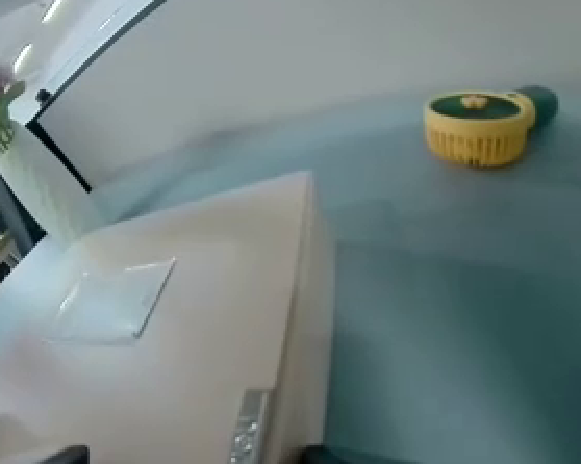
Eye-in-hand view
Q: the spot at <130, 65> further than 70 cm from cam
A: Nope
Q: the spot at <253, 229> further than 20 cm from cam
A: Nope
Q: the spot at <452, 413> further than 20 cm from cam
A: Nope
Q: the spot at <367, 207> further than 10 cm from cam
A: Yep
